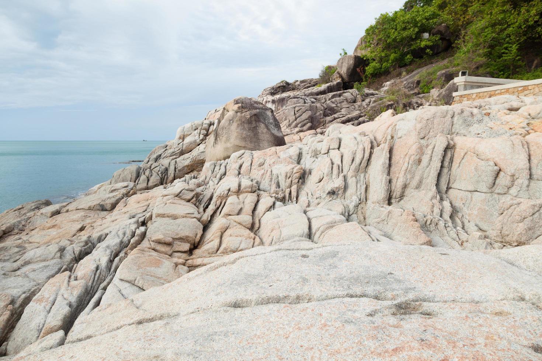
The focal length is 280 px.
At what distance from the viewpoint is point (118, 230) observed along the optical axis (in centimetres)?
1207

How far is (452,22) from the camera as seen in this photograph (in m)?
40.0

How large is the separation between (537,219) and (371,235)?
6070 millimetres

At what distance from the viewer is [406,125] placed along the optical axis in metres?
13.8

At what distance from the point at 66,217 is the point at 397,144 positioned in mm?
17827

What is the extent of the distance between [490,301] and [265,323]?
12.8 feet

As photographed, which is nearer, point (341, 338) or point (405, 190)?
point (341, 338)

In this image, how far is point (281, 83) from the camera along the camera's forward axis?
155 ft

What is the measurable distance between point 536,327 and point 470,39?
1464 inches

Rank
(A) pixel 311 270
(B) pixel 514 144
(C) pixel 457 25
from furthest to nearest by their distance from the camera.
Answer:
(C) pixel 457 25
(B) pixel 514 144
(A) pixel 311 270

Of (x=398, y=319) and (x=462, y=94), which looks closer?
(x=398, y=319)

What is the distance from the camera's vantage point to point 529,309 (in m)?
4.44

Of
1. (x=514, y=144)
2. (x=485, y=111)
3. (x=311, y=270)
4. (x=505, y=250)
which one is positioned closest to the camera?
(x=311, y=270)

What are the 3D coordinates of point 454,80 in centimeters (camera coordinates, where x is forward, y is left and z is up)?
(2150, -1429, 780)

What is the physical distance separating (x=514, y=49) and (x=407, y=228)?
26.2m

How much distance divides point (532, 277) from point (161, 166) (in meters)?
24.9

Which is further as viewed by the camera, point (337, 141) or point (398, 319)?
point (337, 141)

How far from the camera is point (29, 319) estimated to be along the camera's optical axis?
741 cm

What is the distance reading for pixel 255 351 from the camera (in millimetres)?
3910

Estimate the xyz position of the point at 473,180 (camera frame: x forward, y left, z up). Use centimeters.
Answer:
(1186, -870, -1)

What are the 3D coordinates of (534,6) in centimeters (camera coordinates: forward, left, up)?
(2427, -2313, 1532)

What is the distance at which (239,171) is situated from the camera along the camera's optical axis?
17219 mm

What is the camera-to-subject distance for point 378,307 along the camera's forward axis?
4.73 m
